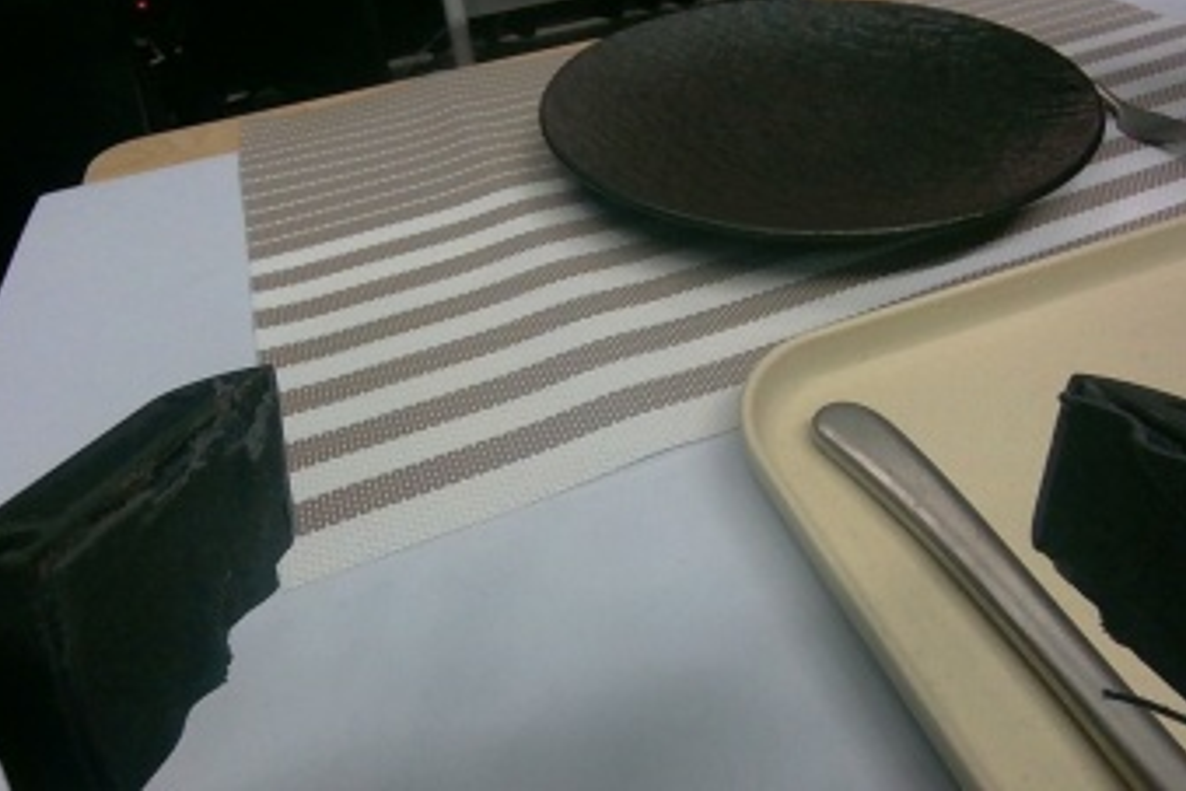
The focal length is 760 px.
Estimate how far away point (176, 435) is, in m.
0.074
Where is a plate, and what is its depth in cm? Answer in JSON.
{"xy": [820, 110], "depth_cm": 31.4}
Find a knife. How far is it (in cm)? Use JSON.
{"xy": [970, 565], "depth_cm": 16.1}
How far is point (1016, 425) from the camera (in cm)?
19.1
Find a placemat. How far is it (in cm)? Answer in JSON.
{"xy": [463, 302], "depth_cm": 25.2}
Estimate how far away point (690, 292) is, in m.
0.246
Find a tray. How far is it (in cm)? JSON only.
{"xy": [1075, 334], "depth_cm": 21.2}
